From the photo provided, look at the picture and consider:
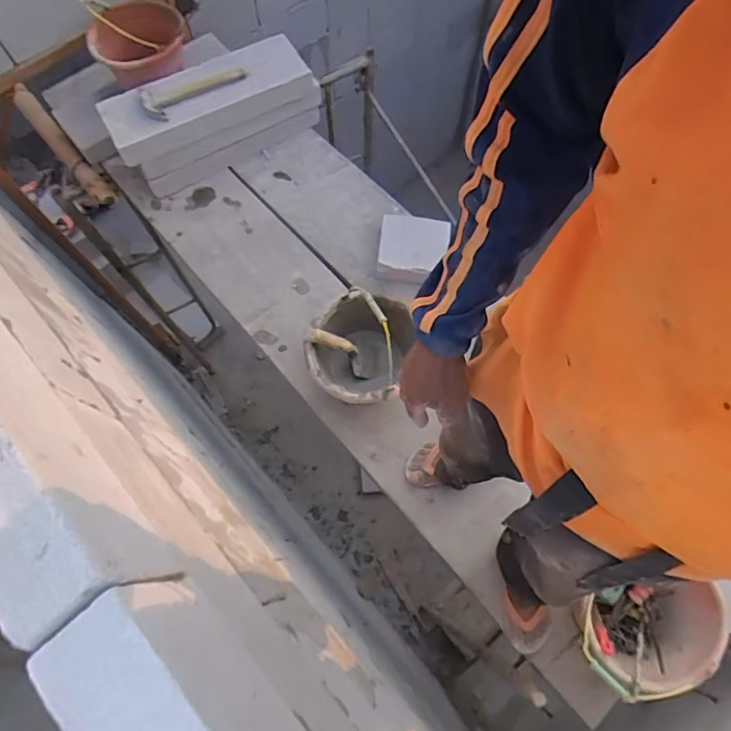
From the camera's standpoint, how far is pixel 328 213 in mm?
1673

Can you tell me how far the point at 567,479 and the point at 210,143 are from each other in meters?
1.607

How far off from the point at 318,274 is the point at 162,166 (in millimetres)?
619

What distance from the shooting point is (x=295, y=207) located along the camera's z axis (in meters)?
1.698

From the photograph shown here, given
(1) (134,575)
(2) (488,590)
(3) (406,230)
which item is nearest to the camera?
(1) (134,575)

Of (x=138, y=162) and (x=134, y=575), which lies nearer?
(x=134, y=575)

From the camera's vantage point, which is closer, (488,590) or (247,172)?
(488,590)

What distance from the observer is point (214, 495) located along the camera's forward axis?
1.094 m

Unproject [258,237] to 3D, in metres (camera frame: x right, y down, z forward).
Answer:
(-0.345, -0.416, 1.636)

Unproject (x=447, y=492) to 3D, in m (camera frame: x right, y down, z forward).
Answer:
(0.217, 0.332, 1.363)

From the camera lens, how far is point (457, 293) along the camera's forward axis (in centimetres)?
47.7

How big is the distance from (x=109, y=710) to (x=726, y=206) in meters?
0.464

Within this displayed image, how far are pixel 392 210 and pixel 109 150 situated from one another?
101.3 cm

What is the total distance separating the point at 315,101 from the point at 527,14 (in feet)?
5.473

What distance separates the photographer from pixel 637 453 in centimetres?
30.4

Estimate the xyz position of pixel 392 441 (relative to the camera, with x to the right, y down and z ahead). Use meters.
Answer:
(0.075, 0.208, 1.436)

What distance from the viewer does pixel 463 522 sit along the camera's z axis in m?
1.345

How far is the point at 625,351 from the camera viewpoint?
0.302 meters

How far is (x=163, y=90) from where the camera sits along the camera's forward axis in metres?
1.507

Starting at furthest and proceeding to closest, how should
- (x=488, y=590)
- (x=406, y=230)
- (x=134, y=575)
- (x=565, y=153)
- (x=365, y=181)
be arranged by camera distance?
(x=365, y=181), (x=406, y=230), (x=488, y=590), (x=134, y=575), (x=565, y=153)

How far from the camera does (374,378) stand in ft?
4.605

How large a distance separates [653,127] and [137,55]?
1.780m

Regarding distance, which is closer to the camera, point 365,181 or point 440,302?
point 440,302
